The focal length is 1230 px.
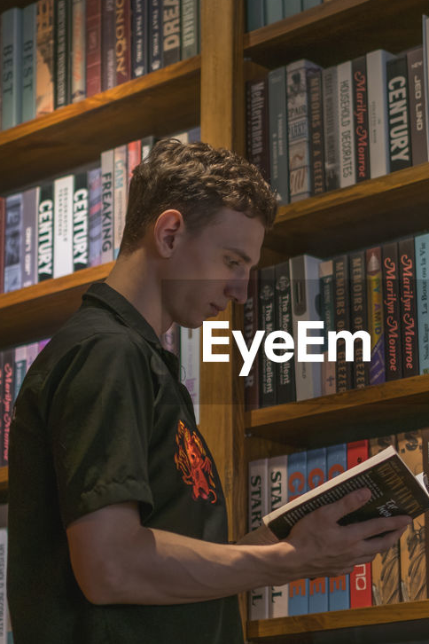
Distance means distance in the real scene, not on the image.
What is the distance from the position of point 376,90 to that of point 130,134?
68 cm

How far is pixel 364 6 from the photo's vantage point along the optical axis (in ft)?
6.98

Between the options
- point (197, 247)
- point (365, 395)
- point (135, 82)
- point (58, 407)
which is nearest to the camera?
point (58, 407)

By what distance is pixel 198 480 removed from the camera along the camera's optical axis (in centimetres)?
146

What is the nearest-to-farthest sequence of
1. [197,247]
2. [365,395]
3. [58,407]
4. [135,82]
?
[58,407] → [197,247] → [365,395] → [135,82]

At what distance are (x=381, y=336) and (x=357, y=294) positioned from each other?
0.30ft

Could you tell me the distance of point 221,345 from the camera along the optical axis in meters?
2.12

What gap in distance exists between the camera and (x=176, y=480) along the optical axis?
4.62 ft

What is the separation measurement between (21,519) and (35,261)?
3.80 ft

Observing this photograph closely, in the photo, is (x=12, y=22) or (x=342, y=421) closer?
(x=342, y=421)

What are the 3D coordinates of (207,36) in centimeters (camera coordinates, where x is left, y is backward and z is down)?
(1, -227, -52)

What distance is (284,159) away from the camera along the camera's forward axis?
218 centimetres

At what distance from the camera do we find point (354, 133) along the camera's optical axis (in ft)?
6.91

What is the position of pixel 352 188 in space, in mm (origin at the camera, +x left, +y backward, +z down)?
(-232, -2056, -224)

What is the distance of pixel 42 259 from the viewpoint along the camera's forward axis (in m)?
2.48

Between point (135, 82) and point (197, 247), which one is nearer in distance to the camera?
point (197, 247)

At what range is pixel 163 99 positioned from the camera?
243cm

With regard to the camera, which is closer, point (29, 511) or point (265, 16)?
point (29, 511)

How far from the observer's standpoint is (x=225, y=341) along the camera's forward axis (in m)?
2.12

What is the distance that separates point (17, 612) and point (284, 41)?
1.25 meters

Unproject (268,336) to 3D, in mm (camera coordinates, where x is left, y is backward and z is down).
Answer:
(-93, -2125, 25)

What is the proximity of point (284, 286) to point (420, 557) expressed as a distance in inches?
21.4

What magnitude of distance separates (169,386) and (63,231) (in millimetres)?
1081
